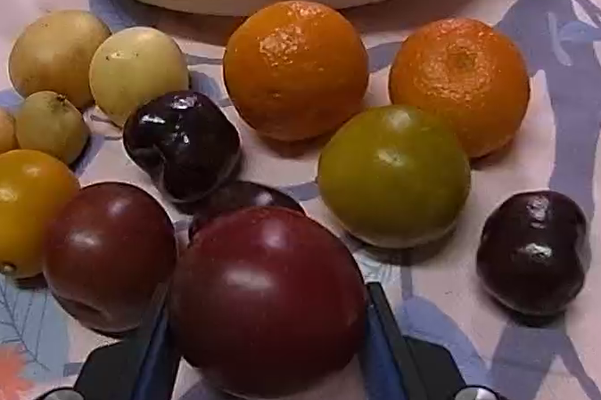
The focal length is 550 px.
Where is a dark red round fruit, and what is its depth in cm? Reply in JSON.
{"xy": [267, 292], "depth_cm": 10.1}
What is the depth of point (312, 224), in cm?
11.6
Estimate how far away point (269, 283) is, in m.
0.10
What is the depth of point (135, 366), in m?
0.09
